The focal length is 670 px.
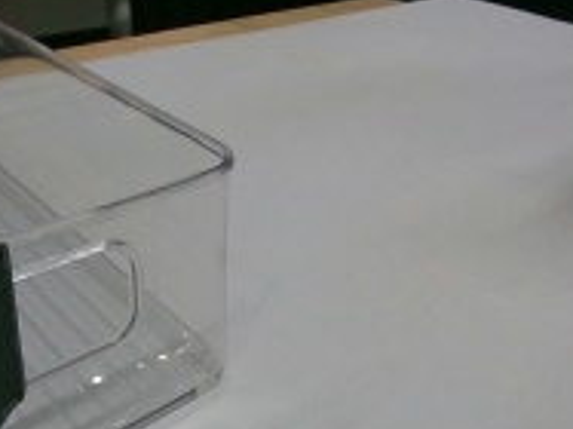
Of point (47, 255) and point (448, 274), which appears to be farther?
point (448, 274)

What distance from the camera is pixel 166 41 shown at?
59.4 centimetres

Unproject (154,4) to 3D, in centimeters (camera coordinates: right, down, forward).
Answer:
(-30.8, -48.9, 157.8)

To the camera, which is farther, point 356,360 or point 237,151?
point 237,151

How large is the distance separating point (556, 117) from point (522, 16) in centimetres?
26.0

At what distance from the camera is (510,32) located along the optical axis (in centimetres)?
61.0

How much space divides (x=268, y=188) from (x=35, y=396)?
0.605ft

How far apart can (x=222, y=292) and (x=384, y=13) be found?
50.9 centimetres

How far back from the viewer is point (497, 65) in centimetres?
52.2

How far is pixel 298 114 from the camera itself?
0.414 metres

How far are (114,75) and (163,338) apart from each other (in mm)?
310

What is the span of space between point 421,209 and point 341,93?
15.5cm

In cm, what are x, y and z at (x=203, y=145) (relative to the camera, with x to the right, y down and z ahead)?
(-2.2, -1.8, 17.9)

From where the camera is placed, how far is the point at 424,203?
0.325 m

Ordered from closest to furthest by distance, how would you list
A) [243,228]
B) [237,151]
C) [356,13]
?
1. [243,228]
2. [237,151]
3. [356,13]

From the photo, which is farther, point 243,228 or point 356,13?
point 356,13

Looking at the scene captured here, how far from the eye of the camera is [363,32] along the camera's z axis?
583 millimetres

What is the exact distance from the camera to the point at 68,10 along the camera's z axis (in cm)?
153.2

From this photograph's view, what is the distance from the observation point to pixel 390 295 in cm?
25.9

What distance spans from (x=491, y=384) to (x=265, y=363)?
0.249 feet

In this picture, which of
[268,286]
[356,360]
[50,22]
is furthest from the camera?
[50,22]

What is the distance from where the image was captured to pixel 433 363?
0.745 feet

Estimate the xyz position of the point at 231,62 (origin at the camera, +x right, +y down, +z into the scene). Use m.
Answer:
(-0.040, -0.110, 0.490)
